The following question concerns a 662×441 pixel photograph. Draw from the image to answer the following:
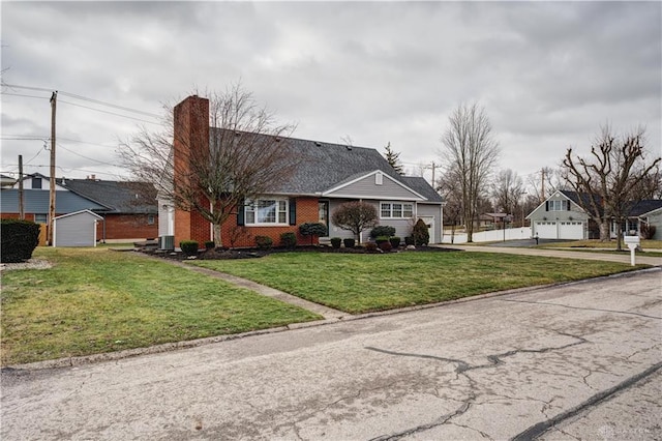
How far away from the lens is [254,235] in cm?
2033

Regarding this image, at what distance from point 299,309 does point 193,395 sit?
3919 mm

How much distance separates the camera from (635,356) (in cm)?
494

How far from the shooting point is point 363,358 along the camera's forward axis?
488 cm

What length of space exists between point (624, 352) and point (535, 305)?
10.4 feet

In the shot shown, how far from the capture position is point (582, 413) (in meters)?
3.42

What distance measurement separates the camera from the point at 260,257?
1619 centimetres

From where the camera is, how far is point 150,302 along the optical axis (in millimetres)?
7770

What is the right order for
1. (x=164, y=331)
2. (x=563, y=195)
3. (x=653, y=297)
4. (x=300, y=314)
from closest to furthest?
(x=164, y=331)
(x=300, y=314)
(x=653, y=297)
(x=563, y=195)

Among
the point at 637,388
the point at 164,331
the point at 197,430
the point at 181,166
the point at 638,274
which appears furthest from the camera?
the point at 181,166

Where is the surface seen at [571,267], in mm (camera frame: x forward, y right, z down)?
(14758, 8567, 1677)

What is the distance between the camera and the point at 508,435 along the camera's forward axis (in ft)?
10.0

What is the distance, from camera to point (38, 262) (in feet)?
41.9

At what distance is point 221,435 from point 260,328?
3.24 meters

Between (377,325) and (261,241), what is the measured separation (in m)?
13.7

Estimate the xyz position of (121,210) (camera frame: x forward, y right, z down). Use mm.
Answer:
(37375, -18897, -887)

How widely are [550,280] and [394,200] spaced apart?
1398cm

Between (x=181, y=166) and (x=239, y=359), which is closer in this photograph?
(x=239, y=359)

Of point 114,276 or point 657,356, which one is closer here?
point 657,356

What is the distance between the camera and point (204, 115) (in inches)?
653

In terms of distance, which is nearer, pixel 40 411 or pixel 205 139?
pixel 40 411

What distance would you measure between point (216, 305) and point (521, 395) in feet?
18.1

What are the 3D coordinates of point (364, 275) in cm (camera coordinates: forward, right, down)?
(1172, 95, 157)
